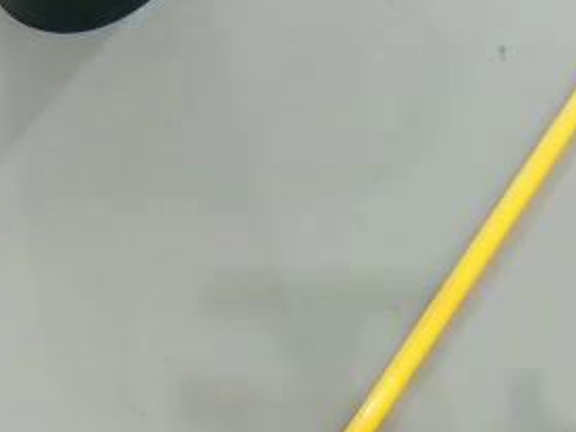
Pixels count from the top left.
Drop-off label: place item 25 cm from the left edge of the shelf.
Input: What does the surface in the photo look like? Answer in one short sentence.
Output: It is a smooth, plain grey surface with a few small marks.
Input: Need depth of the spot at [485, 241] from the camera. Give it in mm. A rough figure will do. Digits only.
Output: 241
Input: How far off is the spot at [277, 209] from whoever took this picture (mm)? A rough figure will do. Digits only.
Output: 250
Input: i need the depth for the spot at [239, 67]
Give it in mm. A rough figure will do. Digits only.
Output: 259
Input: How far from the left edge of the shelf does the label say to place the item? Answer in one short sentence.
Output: The label says to place it 25 cm from the left edge of the shelf.
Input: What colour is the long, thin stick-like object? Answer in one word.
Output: Yellow
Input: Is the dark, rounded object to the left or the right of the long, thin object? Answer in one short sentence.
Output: The dark, rounded object is to the left of the long, thin object.
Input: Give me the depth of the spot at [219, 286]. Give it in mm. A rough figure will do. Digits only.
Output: 246
